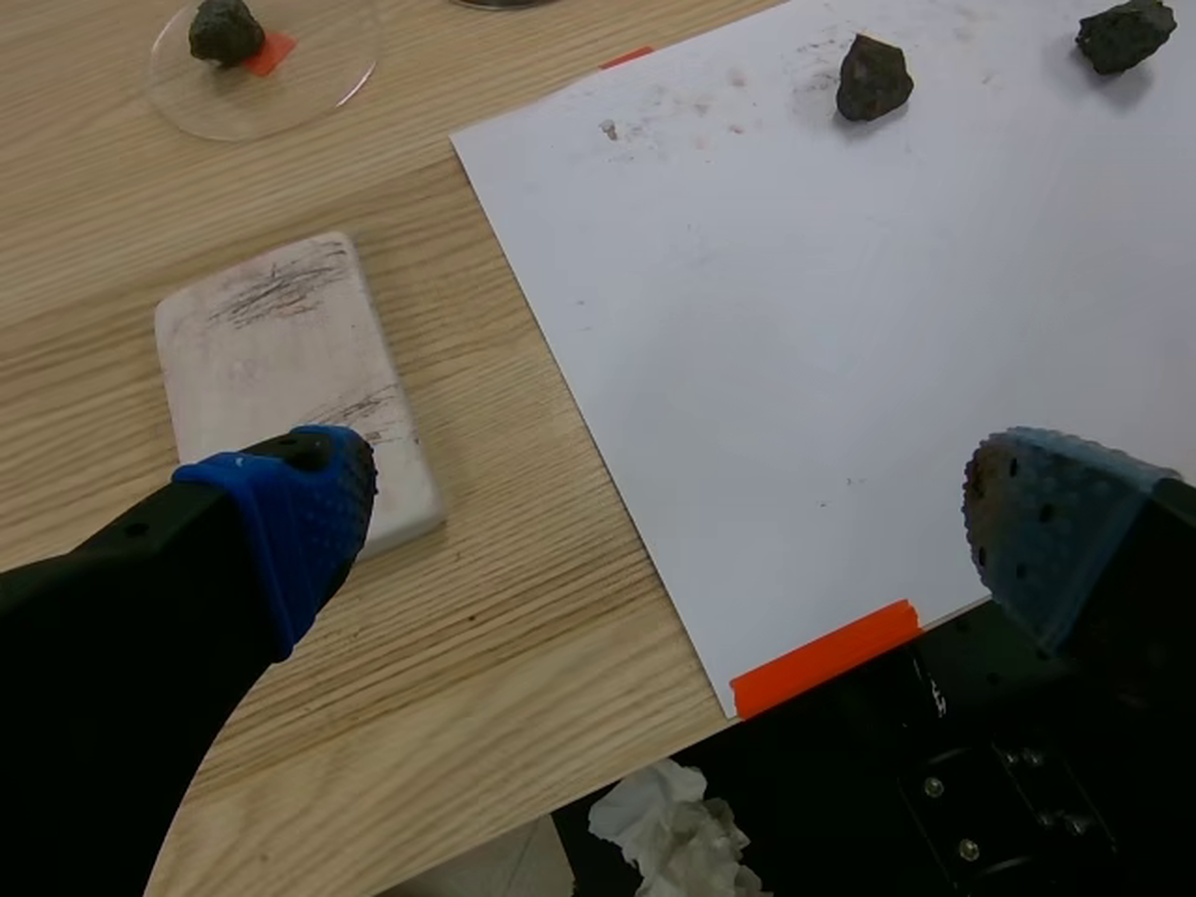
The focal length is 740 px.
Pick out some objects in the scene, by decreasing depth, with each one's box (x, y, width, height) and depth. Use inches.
- orange tape strip: [243, 32, 54, 45], 10.9 in
- clear glass dish: [146, 0, 235, 140], 10.8 in
- dark rock: [835, 36, 79, 85], 9.2 in
- white paper sheet: [454, 0, 742, 714], 8.9 in
- orange tape strip: [731, 600, 188, 119], 7.1 in
- crumpled white tissue: [589, 761, 181, 136], 6.8 in

